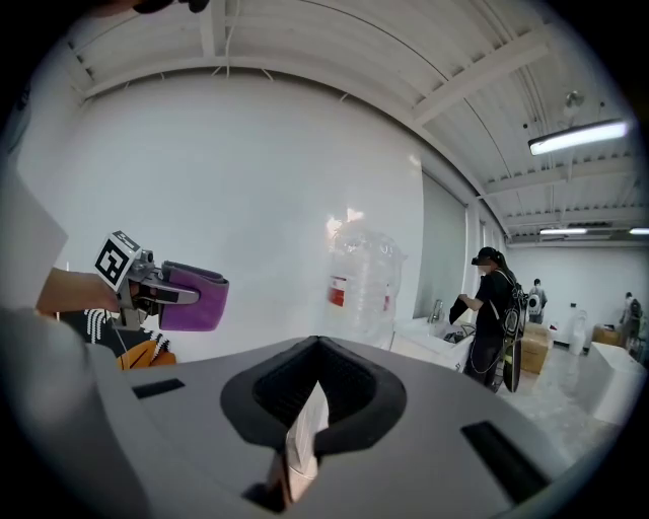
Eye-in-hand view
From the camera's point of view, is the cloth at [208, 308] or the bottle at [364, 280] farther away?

It's the bottle.

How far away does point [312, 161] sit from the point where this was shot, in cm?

93.3 cm or so.

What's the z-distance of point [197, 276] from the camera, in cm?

About 22.1 cm from the camera.

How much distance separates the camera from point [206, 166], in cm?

72.5 cm, roughly.

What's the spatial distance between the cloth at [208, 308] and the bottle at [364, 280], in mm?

Roughly 438 mm.

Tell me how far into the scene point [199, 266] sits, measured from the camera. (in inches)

It's 28.5 in away.

